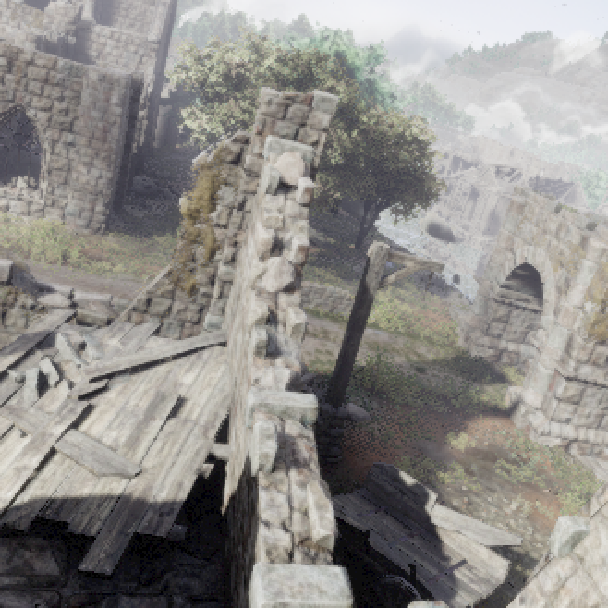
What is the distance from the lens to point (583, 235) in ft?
51.2

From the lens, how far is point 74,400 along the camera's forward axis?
30.7 ft

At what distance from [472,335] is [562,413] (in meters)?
6.01

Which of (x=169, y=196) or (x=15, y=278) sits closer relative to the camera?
(x=15, y=278)

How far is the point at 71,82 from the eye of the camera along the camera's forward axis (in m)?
21.7

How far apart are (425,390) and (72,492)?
438 inches

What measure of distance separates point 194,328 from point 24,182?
18749 mm

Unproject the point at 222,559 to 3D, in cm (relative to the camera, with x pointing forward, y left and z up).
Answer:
(778, 98, -326)

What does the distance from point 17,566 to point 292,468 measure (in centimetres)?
336

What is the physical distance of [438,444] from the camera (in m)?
14.2

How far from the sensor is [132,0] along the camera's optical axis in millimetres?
46753

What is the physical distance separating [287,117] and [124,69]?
1708 cm

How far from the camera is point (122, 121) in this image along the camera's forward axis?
22625 millimetres

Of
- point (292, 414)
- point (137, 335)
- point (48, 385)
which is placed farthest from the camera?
point (137, 335)

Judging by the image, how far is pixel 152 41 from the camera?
39445 mm

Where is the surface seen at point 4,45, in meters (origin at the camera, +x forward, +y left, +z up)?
(21.06, 9.68, 8.55)

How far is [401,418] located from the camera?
1510cm

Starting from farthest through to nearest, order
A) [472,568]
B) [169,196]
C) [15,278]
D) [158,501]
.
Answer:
[169,196] → [15,278] → [472,568] → [158,501]

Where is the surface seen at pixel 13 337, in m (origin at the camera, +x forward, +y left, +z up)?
(11.18, 4.98, -0.58)

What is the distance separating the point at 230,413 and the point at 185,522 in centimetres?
170

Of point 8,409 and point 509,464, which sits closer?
point 8,409

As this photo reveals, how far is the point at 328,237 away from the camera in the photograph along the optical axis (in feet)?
117

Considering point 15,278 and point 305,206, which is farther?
point 15,278
